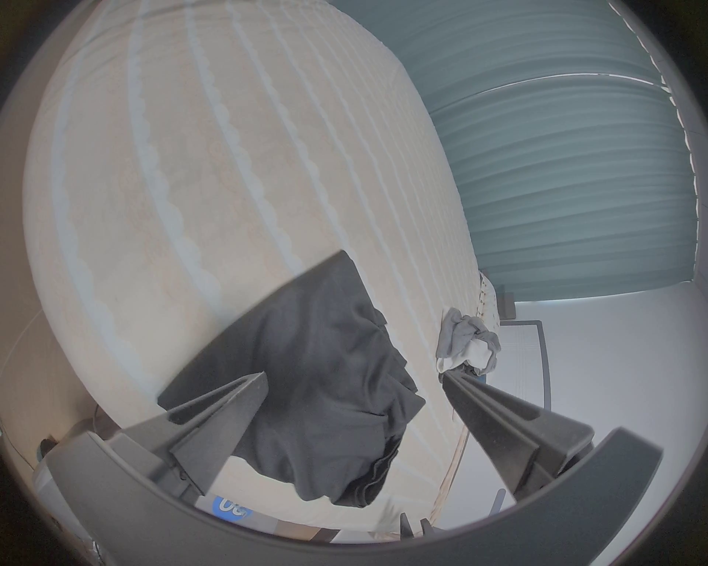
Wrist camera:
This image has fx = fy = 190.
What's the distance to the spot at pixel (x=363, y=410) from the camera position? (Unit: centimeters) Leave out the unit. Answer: 19.8
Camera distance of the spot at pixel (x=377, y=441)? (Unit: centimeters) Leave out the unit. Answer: 20.3
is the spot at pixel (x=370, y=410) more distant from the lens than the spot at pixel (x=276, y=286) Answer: Yes.
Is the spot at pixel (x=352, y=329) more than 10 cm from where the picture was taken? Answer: Yes.
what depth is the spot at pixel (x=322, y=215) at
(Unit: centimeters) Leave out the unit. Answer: 20.8
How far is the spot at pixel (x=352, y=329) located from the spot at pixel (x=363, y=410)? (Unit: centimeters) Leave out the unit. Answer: 10.2
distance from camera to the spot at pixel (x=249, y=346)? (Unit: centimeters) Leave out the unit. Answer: 12.9
